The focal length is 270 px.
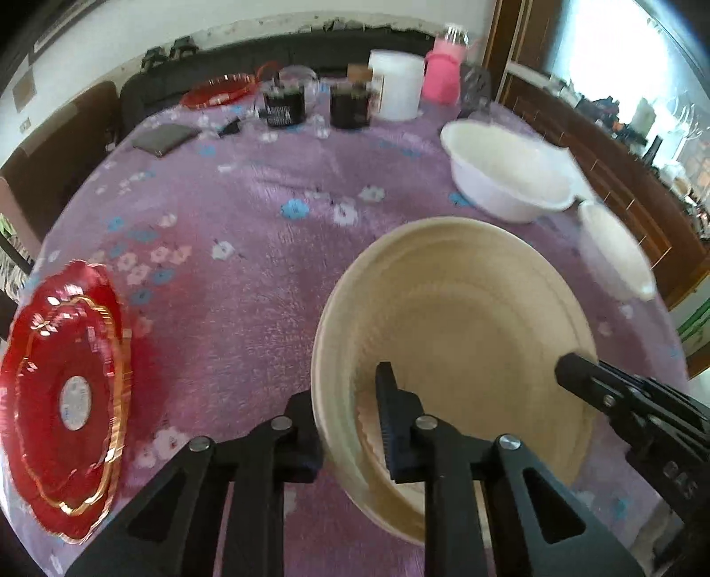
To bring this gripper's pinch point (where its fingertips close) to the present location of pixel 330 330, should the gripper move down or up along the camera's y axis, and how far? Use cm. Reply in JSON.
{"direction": "up", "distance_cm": 2.4}

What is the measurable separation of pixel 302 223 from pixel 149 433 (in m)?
0.19

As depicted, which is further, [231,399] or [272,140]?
[272,140]

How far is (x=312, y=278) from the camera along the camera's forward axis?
0.18 metres

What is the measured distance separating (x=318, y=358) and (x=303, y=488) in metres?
0.08

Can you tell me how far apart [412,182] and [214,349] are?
23.1 centimetres

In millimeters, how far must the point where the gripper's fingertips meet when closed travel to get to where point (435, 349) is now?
45

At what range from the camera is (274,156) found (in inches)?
10.61

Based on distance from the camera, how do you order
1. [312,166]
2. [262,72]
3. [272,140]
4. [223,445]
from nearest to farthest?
[223,445] → [312,166] → [272,140] → [262,72]

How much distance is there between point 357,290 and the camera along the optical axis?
0.10 metres

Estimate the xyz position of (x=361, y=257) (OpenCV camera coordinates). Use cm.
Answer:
(0.3, -1.7, 10.8)

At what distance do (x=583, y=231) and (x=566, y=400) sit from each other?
0.28 meters

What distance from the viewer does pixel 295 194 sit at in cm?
23.1

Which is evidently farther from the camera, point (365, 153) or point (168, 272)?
point (365, 153)

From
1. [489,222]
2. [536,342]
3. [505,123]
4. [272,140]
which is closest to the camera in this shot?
[536,342]

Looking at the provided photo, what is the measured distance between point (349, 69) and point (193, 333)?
0.35 metres

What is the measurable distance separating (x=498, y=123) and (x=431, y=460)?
1.930ft

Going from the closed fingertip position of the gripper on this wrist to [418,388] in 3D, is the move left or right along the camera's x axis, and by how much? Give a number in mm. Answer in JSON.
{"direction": "right", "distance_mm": 33}

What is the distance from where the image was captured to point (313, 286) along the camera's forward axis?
0.18m

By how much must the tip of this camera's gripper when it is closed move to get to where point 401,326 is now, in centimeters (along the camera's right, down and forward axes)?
(2.4, -2.1, 0.7)

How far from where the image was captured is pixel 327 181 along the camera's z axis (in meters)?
0.24

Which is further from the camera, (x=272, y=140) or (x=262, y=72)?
(x=262, y=72)

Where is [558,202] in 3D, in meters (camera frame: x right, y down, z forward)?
(0.194, -0.092, 0.193)

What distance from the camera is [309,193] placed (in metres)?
0.23

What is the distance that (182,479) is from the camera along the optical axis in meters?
0.05

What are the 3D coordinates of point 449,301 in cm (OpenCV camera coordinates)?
(5.2, 0.1, 14.3)

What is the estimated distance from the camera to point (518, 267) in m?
0.13
